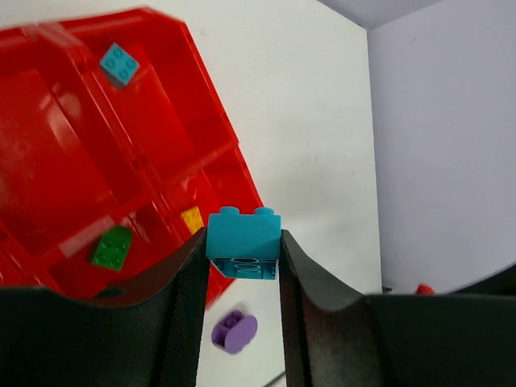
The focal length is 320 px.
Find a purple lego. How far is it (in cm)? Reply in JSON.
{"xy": [234, 332], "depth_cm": 43.0}
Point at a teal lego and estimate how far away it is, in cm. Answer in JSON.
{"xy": [243, 242], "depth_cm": 13.2}
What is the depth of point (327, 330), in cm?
4.7
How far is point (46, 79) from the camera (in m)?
0.29
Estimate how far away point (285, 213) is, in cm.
55.9
